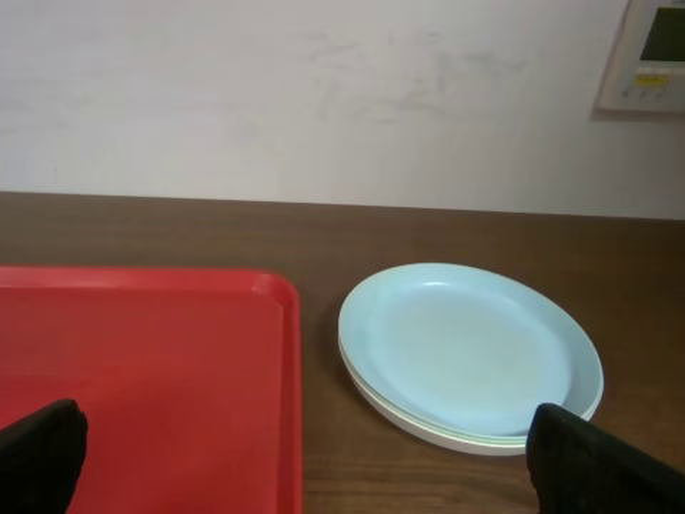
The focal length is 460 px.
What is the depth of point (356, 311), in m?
0.368
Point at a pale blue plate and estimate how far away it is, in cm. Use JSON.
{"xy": [461, 347], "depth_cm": 36.3}
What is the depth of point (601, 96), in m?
0.548
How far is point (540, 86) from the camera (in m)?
0.549
